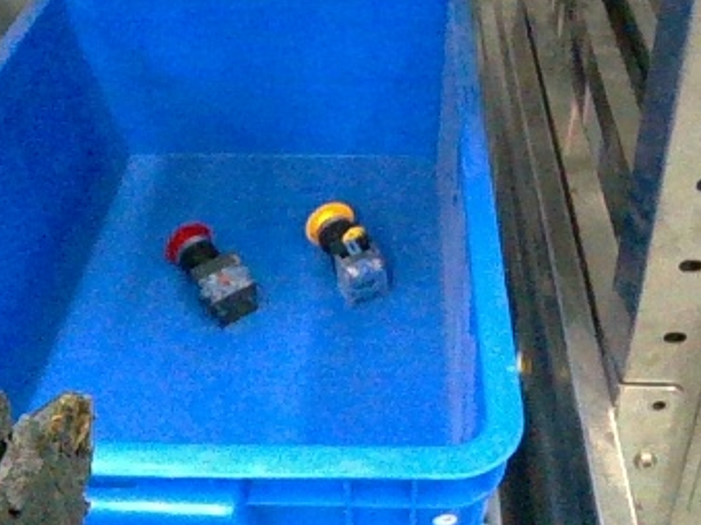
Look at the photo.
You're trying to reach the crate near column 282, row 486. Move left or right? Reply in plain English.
That's left.
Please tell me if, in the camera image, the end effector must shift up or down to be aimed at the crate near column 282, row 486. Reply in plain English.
I'd say down.
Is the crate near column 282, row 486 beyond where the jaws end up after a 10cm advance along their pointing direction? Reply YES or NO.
YES
